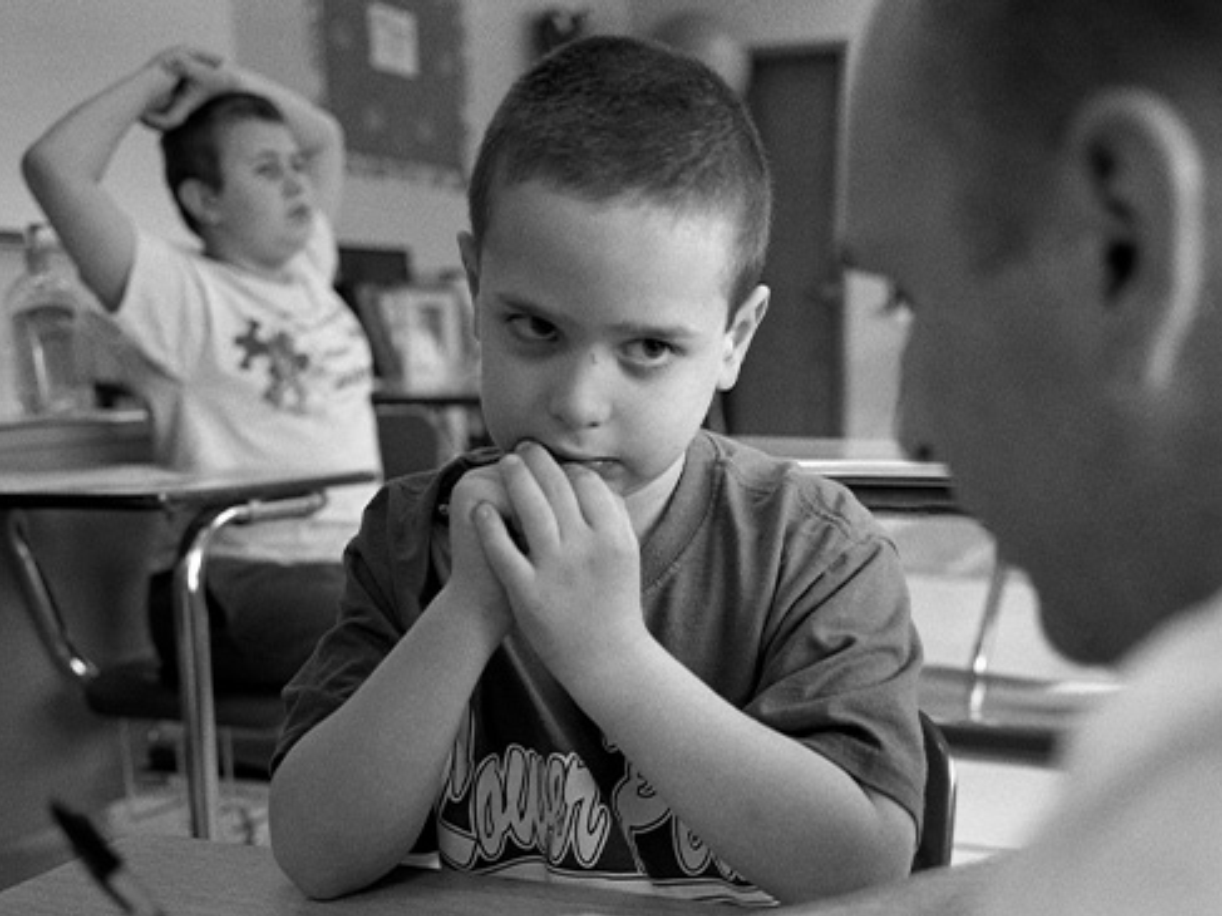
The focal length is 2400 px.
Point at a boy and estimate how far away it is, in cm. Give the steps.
Position in the image: (611, 558)
Endpoints: (603, 882), (626, 46)
Span in the image = sqrt((626 - 603)**2 + (882 - 46)**2) = 836 px
Real span ~ 46.0 cm
Depth = focal length * real span / span in the image = 2400 * 46.0 / 836 = 132.1 cm
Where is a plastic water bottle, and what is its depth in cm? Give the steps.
Position in the image: (48, 332)
Endpoints: (41, 224), (56, 415)
Span in the image = sqrt((56 - 41)**2 + (415 - 224)**2) = 192 px
Real span ~ 24.0 cm
Depth = focal length * real span / span in the image = 2400 * 24.0 / 192 = 300.0 cm
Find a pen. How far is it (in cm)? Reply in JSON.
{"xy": [124, 882], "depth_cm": 99.0}
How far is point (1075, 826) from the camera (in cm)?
71.5
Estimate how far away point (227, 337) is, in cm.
273.3
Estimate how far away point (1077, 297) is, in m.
0.779
